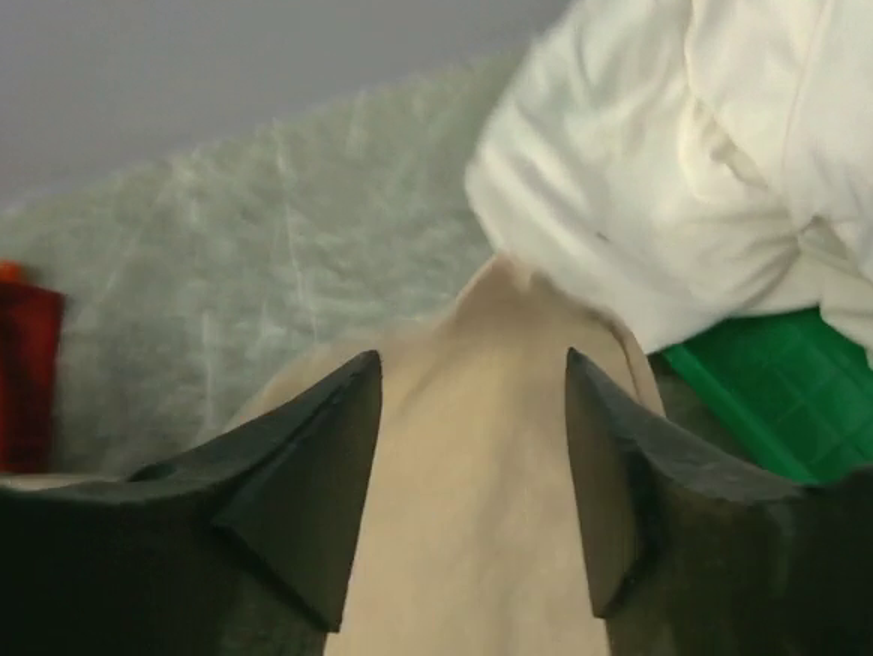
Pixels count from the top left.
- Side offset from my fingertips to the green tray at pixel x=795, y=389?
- Right by 18.5 centimetres
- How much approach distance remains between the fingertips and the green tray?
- 9.9 centimetres
